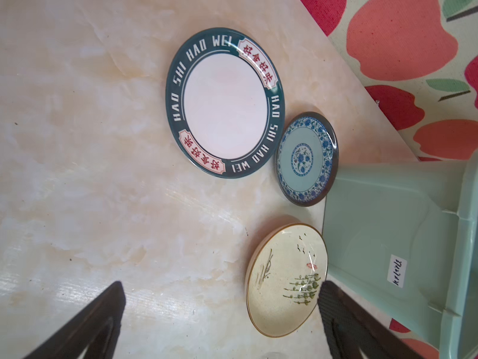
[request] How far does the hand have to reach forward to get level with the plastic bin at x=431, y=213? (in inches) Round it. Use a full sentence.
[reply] Depth-wise, along the approach, the plastic bin lies in front of the fingers by 5 inches.
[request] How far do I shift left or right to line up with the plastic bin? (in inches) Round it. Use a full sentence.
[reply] I need to move sideways to line up with the plastic bin, and the move is 10 inches right.
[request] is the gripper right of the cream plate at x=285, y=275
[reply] nope
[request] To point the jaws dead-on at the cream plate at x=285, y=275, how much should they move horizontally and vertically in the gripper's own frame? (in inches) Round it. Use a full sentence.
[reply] The sideways and vertical offset from the gripper's axis to the cream plate at x=285, y=275 is 5 inches right and 9 inches down.
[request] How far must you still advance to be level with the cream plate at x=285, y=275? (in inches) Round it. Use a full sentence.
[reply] The cream plate at x=285, y=275 lies ahead of the gripper tips, along the gripper axis, by 7 inches.
